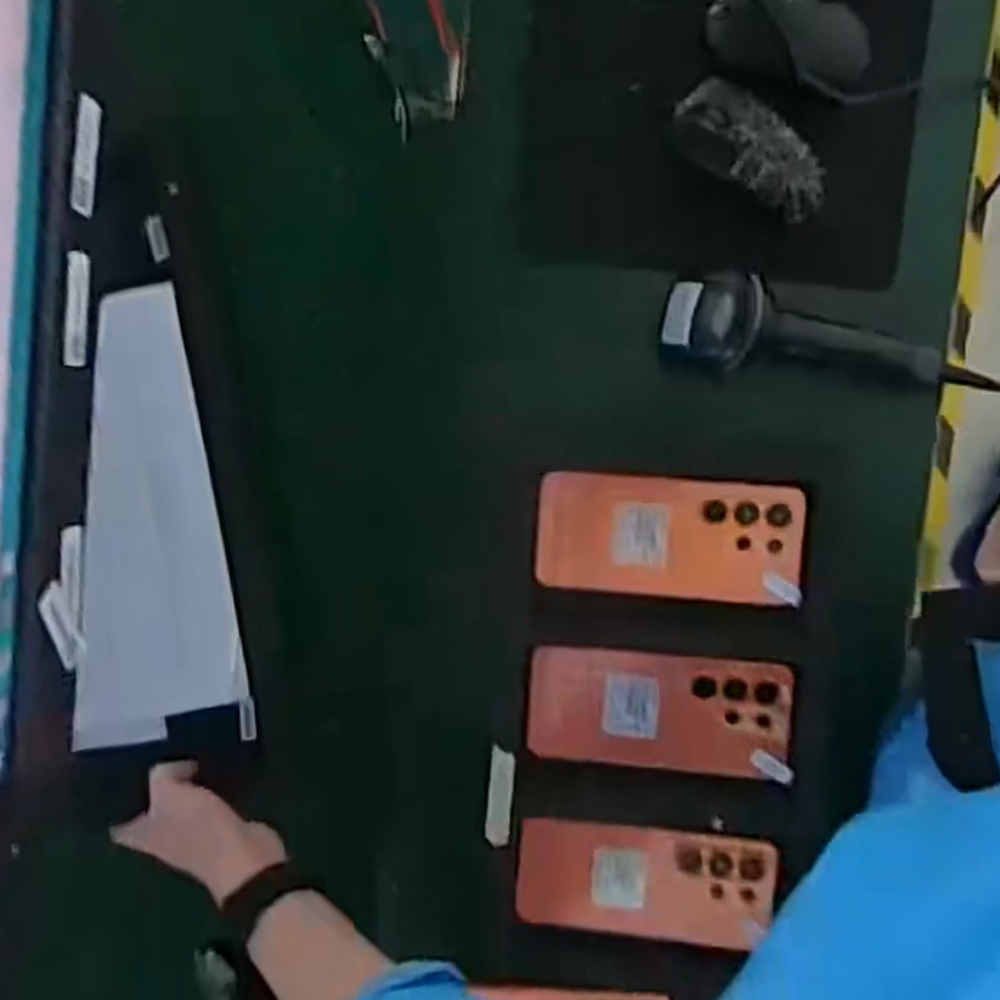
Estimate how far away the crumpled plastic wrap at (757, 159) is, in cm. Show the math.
Opposite edges: (676, 103), (823, 197)
Real size across the view ≈ 11.4 cm
Size in the image = √((823 − 676)² + (197 − 103)²) = 174 px
Focal length ≈ 970 px
Distance = focal length × real size ÷ size in the image = 970 × 11.4 ÷ 174 = 63.6 cm
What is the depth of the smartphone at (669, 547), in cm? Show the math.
Opposite edges: (536, 526), (803, 549)
Real size across the view ≈ 17.4 cm
Size in the image = √((803 − 536)² + (549 − 526)²) = 268 px
Distance = focal length × real size ÷ size in the image = 970 × 17.4 ÷ 268 = 63.0 cm
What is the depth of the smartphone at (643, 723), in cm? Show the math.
Opposite edges: (527, 702), (792, 723)
Real size across the view ≈ 17.5 cm
Size in the image = √((792 − 527)² + (723 − 702)²) = 266 px
Distance = focal length × real size ÷ size in the image = 970 × 17.5 ÷ 266 = 63.8 cm
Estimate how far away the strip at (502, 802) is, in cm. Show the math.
Opposite edges: (503, 749), (495, 848)
Real size across the view ≈ 6.6 cm
Size in the image = √((503 − 495)² + (848 − 749)²) = 99 px
Distance = focal length × real size ÷ size in the image = 970 × 6.6 ÷ 99 = 64.7 cm
